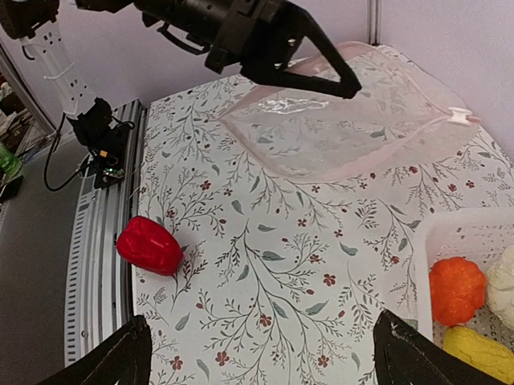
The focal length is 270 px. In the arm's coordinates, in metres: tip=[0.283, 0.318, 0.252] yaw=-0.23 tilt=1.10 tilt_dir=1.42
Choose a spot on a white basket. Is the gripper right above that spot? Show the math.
White basket: pixel (475, 234)
Going straight down, the gripper lands at: (295, 357)
Error right in the image ≈ 0.223 m
Error up in the image ≈ 0.088 m
Image right, in the arm's axes = (cos(yaw), sin(yaw)) = (cos(-0.23), sin(-0.23)) = (0.974, -0.228)
Image up, in the arm's axes = (-sin(yaw), cos(yaw)) = (0.228, 0.974)
Move = error right × image right + error up × image up = 0.223 × (0.974, -0.228) + 0.088 × (0.228, 0.974) = (0.237, 0.035) m
Goal = tip + move = (0.283, 0.318) + (0.237, 0.035) = (0.520, 0.353) m
Length of the move = √(0.237² + 0.035²) = 0.240 m
Lined up (within 0.02 m)? 0.240 ≥ 0.02, so no
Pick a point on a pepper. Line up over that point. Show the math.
Pepper: pixel (145, 244)
Going straight down, the gripper lands at: (295, 357)
Error right in the image ≈ -0.182 m
Error up in the image ≈ 0.138 m
Image right, in the arm's axes = (cos(yaw), sin(yaw)) = (cos(-0.23), sin(-0.23)) = (0.974, -0.228)
Image up, in the arm's axes = (-sin(yaw), cos(yaw)) = (0.228, 0.974)
Move = error right × image right + error up × image up = -0.182 × (0.974, -0.228) + 0.138 × (0.228, 0.974) = (-0.146, 0.176) m
Goal = tip + move = (0.283, 0.318) + (-0.146, 0.176) = (0.137, 0.494) m
Length of the move = √((-0.146)² + 0.176²) = 0.229 m
Lined up before moving (within 0.02 m)? 0.229 ≥ 0.02, so no
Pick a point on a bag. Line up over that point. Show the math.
Bag: pixel (311, 136)
Going straight down, the gripper lands at: (295, 357)
Error right in the image ≈ 0.061 m
Error up in the image ≈ 0.358 m
Image right, in the arm's axes = (cos(yaw), sin(yaw)) = (cos(-0.23), sin(-0.23)) = (0.974, -0.228)
Image up, in the arm's axes = (-sin(yaw), cos(yaw)) = (0.228, 0.974)
Move = error right × image right + error up × image up = 0.061 × (0.974, -0.228) + 0.358 × (0.228, 0.974) = (0.141, 0.335) m
Goal = tip + move = (0.283, 0.318) + (0.141, 0.335) = (0.424, 0.653) m
Length of the move = √(0.141² + 0.335²) = 0.363 m
Lined up before moving (within 0.02 m)? 0.363 ≥ 0.02, so no
